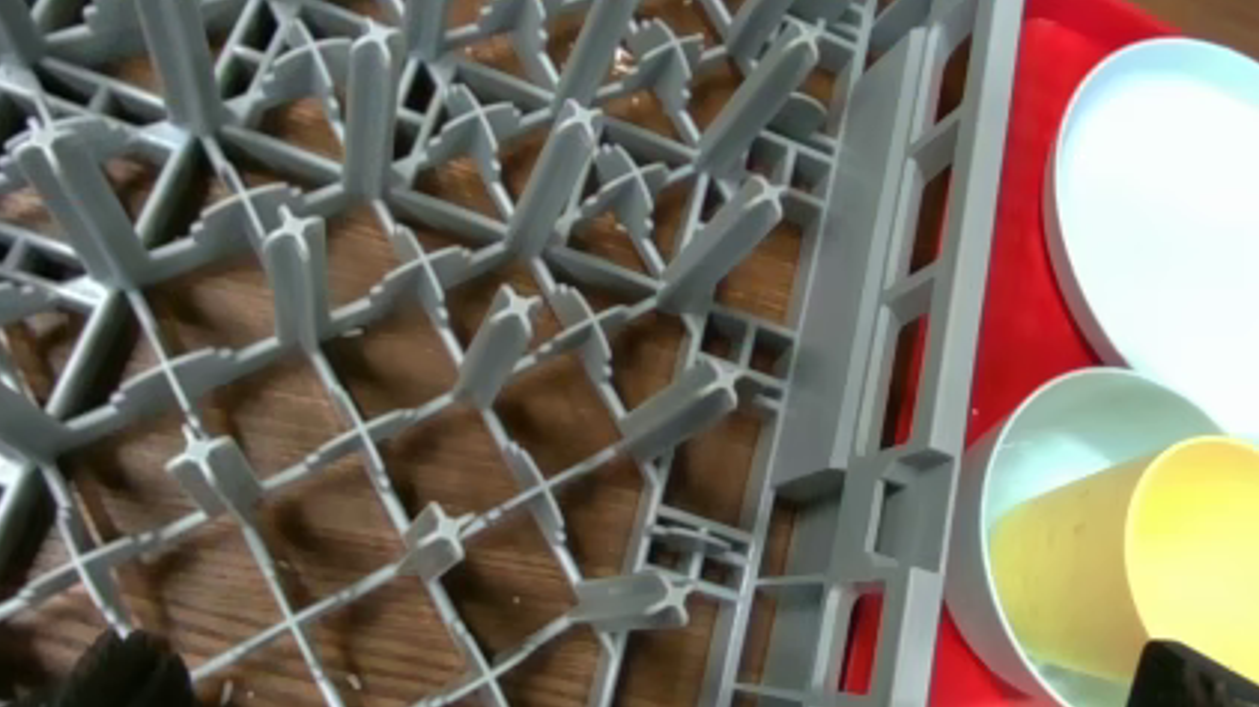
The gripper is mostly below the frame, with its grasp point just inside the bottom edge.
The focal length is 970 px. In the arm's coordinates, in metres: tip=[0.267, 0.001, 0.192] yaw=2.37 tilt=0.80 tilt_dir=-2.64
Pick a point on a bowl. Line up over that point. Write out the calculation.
Bowl: at (1224, 246)
Spot straight below the gripper: (450, 665)
Error right in the picture ≈ 0.318 m
Error up in the picture ≈ 0.174 m
Picture right, in the arm's axes = (cos(yaw), sin(yaw)) = (cos(2.37), sin(2.37)) = (-0.717, 0.697)
Picture up, in the arm's axes = (-sin(yaw), cos(yaw)) = (-0.697, -0.717)
Move = error right × picture right + error up × picture up = 0.318 × (-0.717, 0.697) + 0.174 × (-0.697, -0.717) = (-0.349, 0.097) m
New position = tip + move = (0.267, 0.001) + (-0.349, 0.097) = (-0.082, 0.098) m
Length of the move = √((-0.349)² + 0.097²) = 0.362 m
Lined up before the move (within 0.02 m)? 0.362 ≥ 0.02, so no
